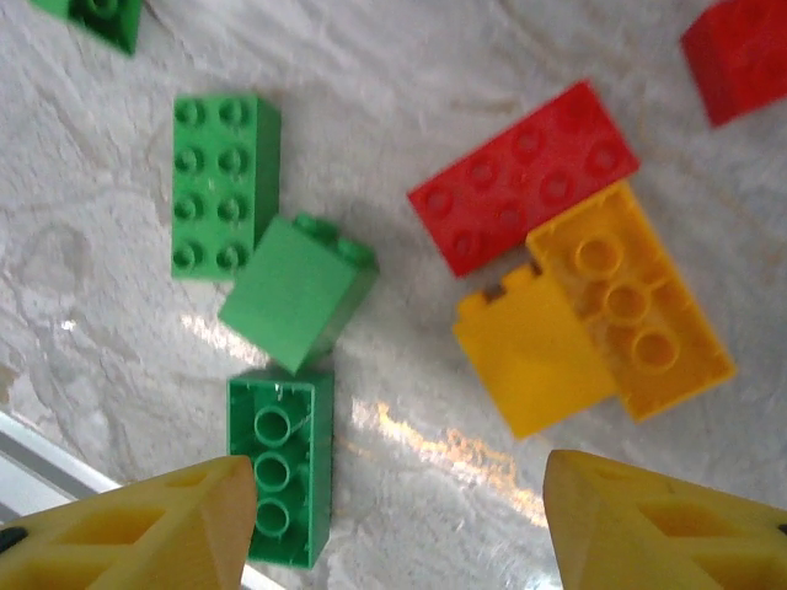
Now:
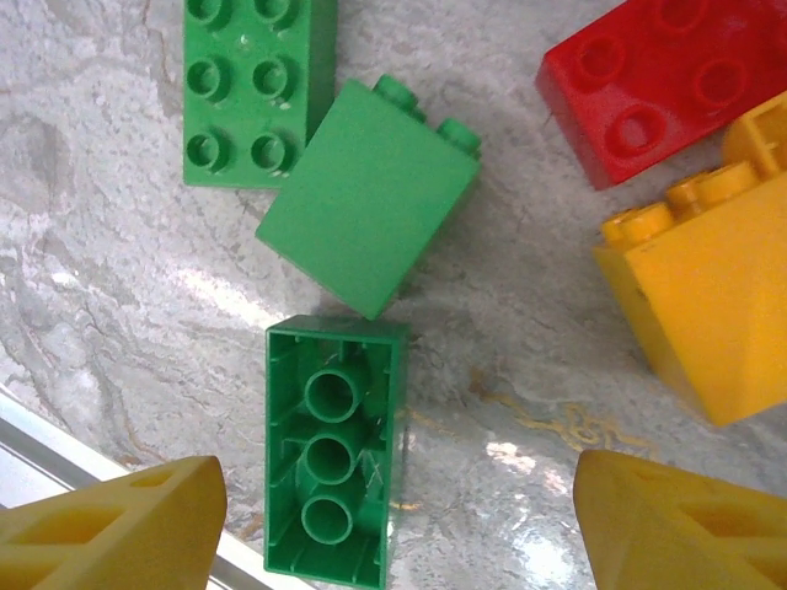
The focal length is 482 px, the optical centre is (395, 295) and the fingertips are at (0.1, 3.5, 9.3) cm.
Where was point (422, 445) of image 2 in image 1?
[346, 463]
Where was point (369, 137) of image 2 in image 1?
[289, 255]
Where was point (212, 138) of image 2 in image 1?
[189, 248]
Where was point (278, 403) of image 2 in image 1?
[235, 434]
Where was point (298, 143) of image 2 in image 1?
[248, 251]
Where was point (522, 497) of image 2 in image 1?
[421, 501]
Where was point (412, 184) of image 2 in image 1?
[317, 285]
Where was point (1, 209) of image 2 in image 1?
[40, 291]
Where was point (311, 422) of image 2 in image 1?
[259, 446]
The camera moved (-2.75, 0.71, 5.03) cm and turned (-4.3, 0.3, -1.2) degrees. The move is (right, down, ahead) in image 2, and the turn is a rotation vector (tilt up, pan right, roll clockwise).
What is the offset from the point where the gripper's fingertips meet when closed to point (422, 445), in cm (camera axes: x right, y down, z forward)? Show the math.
In image 1: (346, 463)
Lens distortion: small
With the camera's turn undone = (346, 463) rotated by (4.3, -0.3, 1.2) degrees = (342, 422)
Disparity in x = 342 - 422 = -80 px
Pixels from centre = 342 - 395 = -53 px
Depth = (focal length * move right - pixels from centre * move ahead) / disparity = (482 * (-2.75) - (-53) * 5.03) / (-80) = (-1325.5 - (-266.59)) / (-80) = -1058.91 / (-80) = 13.2 cm
Right of the camera = (x - centre x) * depth / focal length = (422 - 395) * 13.2 / 482 = 0.7 cm
Down from the camera = (y - centre y) * depth / focal length = (445 - 295) * 13.2 / 482 = 4.1 cm
Offset = (right, down, depth) - fingertips = (0.7, 4.1, 13.2) - (0.1, 3.5, 9.3) = (0.6, 0.6, 3.9) cm
Between the fingers? no
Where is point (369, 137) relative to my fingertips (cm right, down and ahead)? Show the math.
In image 1: (289, 255)
Lens distortion: small
With the camera's turn undone = (289, 255) rotated by (4.3, -0.3, 1.2) degrees = (287, 216)
Disparity in x = 287 - 369 = -82 px
Pixels from centre = 287 - 395 = -108 px
Depth = (focal length * move right - pixels from centre * move ahead) / disparity = (482 * (-2.75) - (-108) * 5.03) / (-82) = (-1325.5 - (-543.24)) / (-82) = -782.26 / (-82) = 9.5 cm
Right of the camera = (x - centre x) * depth / focal length = (369 - 395) * 9.5 / 482 = -0.5 cm
Down from the camera = (y - centre y) * depth / focal length = (137 - 295) * 9.5 / 482 = -3.1 cm
Offset = (right, down, depth) - fingertips = (-0.5, -3.1, 9.5) - (0.1, 3.5, 9.3) = (-0.6, -6.6, 0.2) cm
Between the fingers? no
